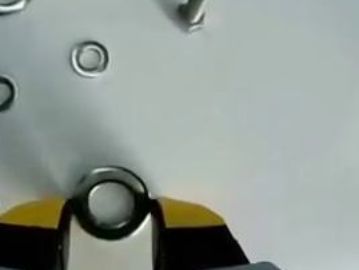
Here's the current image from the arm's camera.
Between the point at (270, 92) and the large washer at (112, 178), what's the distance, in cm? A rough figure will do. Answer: about 10 cm
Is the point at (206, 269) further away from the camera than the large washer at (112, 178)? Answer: no
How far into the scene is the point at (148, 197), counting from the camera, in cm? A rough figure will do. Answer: about 13 cm
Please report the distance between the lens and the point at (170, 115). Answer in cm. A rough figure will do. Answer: about 14 cm
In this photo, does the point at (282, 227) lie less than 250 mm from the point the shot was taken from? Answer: yes
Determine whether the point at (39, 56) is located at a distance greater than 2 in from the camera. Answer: yes
